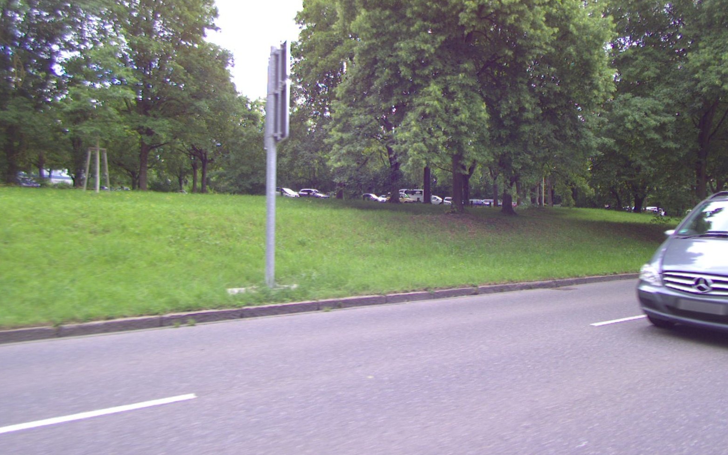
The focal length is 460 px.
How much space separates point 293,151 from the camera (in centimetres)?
2784

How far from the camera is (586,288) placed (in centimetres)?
985

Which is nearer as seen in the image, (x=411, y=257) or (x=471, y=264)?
(x=471, y=264)

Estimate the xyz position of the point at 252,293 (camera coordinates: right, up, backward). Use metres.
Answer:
(-1.91, -1.09, -7.94)

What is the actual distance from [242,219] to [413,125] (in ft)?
18.6

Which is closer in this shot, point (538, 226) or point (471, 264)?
point (471, 264)

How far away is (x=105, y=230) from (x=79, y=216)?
32.0 inches

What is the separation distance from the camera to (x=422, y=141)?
13799 millimetres

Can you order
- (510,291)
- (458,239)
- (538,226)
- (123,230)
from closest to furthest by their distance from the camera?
(510,291), (123,230), (458,239), (538,226)

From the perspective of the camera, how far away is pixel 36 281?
309 inches

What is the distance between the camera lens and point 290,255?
36.4 ft

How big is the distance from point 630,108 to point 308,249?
45.7ft

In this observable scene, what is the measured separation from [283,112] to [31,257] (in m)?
5.36

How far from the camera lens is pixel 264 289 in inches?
317

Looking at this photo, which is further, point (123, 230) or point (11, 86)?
point (11, 86)

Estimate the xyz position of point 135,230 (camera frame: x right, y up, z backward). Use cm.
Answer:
(-544, -7, -1105)

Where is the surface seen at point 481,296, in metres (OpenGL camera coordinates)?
(2.32, -1.30, -9.08)

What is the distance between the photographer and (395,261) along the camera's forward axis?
11569 millimetres

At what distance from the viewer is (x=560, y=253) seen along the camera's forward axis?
14.3 m

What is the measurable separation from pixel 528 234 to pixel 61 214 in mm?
14589

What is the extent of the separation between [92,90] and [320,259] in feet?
54.6

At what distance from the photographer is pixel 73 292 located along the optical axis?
722 cm

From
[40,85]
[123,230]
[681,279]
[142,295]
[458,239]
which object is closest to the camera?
[681,279]
